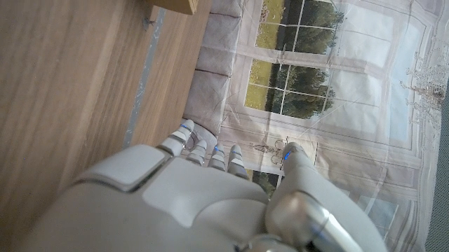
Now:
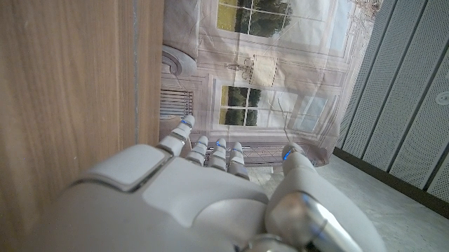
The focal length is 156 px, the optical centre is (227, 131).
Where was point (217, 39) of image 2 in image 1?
[244, 117]
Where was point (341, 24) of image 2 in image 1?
[400, 111]
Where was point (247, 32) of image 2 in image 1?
[279, 112]
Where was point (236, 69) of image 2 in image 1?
[264, 151]
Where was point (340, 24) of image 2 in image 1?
[399, 110]
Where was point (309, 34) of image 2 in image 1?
[359, 119]
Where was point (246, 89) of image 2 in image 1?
[276, 176]
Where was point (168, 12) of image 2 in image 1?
[194, 89]
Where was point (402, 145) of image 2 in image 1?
out of view
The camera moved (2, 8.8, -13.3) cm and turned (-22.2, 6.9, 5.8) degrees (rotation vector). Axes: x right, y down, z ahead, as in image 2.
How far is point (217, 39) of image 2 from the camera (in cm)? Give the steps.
Same point in image 1: (244, 117)
Lens distortion: small, but non-square pixels can throw off triangulation
Estimated depth ~ 60.0 cm
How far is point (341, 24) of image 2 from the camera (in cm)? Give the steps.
Same point in image 1: (400, 111)
Lens distortion: small, but non-square pixels can throw off triangulation
Estimated depth ~ 62.6 cm
